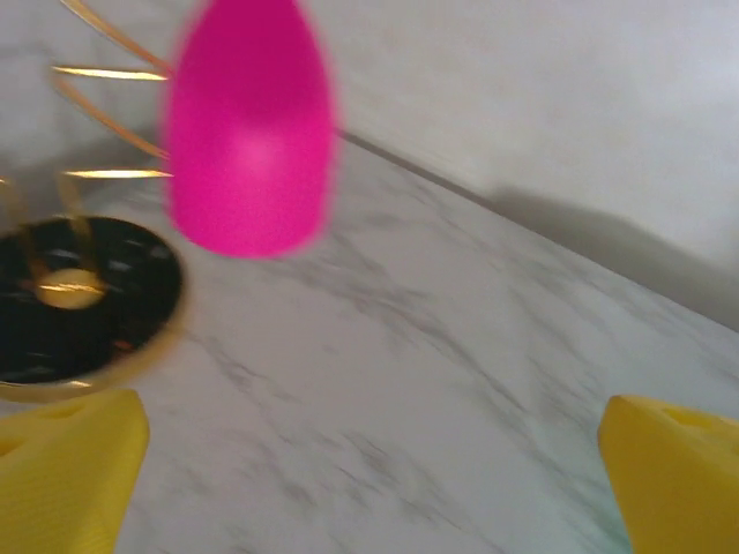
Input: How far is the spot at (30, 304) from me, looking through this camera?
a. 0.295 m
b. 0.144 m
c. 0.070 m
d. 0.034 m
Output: a
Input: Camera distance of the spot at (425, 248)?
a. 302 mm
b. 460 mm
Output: b
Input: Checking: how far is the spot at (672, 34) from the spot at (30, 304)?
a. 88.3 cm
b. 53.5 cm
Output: b
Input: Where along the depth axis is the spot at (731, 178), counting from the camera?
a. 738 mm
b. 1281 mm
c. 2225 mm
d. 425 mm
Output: d
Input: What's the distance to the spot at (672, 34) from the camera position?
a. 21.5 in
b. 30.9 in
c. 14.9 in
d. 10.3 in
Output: c
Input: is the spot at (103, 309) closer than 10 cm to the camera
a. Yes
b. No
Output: b
